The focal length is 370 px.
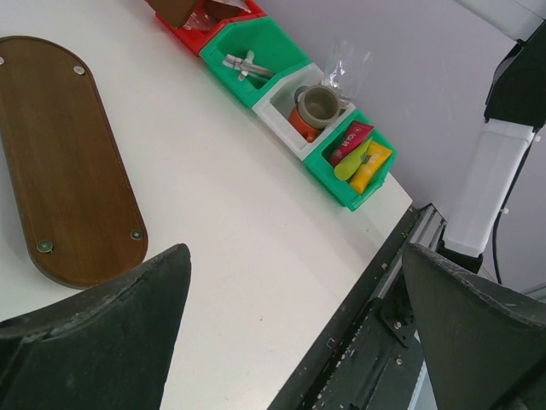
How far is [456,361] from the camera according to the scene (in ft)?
0.311

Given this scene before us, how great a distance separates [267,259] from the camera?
0.493 metres

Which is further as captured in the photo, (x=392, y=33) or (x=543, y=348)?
(x=392, y=33)

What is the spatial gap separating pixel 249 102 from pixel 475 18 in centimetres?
46.7

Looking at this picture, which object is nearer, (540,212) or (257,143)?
(257,143)

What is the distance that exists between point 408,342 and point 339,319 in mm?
124

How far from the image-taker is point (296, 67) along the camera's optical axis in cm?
65.7

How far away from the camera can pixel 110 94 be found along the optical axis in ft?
1.617

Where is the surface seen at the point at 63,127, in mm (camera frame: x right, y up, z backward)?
(-220, 81, -401)

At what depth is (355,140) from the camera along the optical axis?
2.199 ft

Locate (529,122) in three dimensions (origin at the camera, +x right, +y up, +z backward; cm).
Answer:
(28.7, 9.3, -38.8)

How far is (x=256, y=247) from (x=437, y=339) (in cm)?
39.2

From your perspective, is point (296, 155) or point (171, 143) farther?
point (296, 155)

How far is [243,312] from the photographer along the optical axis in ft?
1.419

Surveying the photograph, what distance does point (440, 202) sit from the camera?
83.9 centimetres

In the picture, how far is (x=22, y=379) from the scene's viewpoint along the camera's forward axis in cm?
6.2
